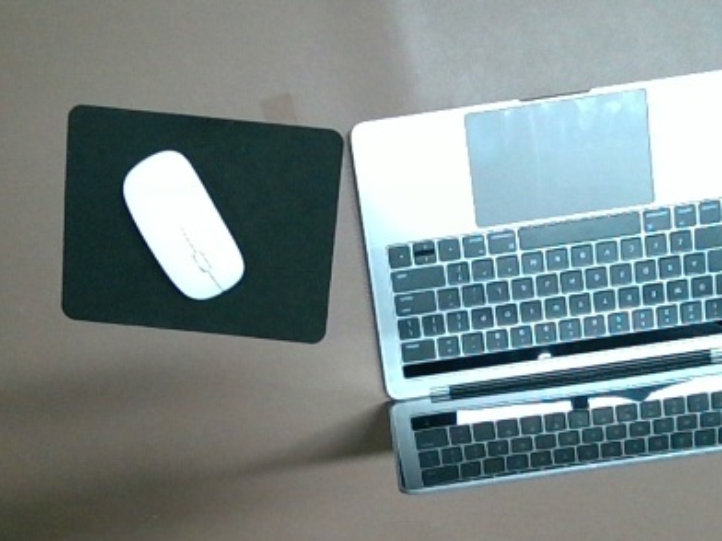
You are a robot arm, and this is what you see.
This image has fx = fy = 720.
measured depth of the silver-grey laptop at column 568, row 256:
0.543 m
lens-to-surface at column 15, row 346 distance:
0.551 m
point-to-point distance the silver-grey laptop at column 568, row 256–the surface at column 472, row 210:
0.081 m
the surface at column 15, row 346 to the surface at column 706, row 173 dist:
0.543 m
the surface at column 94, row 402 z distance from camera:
0.555 m
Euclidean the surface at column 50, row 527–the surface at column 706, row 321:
0.548 m
